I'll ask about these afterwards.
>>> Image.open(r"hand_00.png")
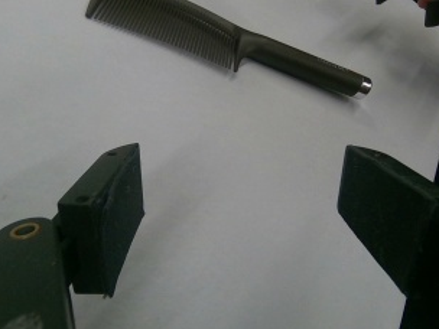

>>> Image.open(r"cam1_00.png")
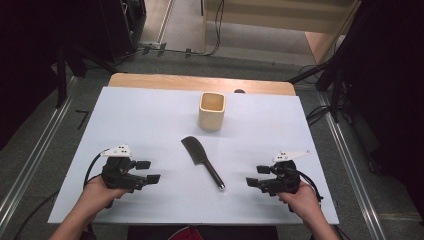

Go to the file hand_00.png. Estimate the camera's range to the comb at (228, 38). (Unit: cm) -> 23.1 centimeters
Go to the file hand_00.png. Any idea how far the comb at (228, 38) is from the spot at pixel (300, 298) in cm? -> 17.9 centimeters
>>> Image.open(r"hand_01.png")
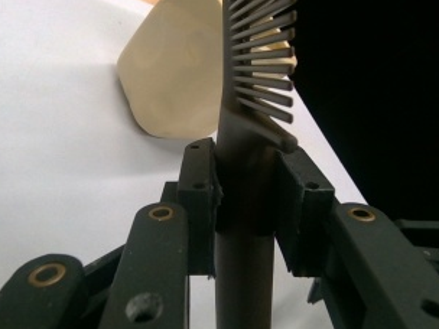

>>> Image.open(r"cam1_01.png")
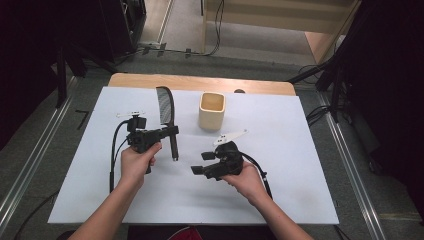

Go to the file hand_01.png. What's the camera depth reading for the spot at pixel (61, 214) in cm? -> 17.0 centimeters
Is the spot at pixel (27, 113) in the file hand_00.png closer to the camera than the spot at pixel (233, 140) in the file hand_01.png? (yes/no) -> no
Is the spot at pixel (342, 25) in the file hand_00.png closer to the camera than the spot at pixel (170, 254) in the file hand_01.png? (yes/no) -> no
